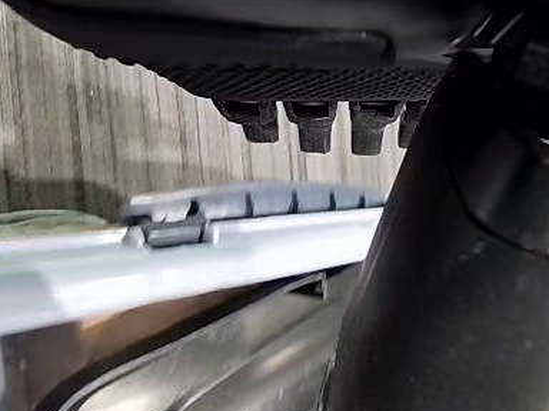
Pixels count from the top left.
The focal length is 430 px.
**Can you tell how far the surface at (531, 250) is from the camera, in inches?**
2.4 inches.

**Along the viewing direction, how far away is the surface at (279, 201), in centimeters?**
Around 23.4 centimeters.

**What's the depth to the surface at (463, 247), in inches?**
I'd say 2.6 inches.

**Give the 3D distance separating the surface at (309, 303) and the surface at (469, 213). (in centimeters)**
Looks like 20.5 centimeters.

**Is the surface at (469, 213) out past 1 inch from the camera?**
Yes.

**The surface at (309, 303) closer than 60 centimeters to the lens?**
Yes.

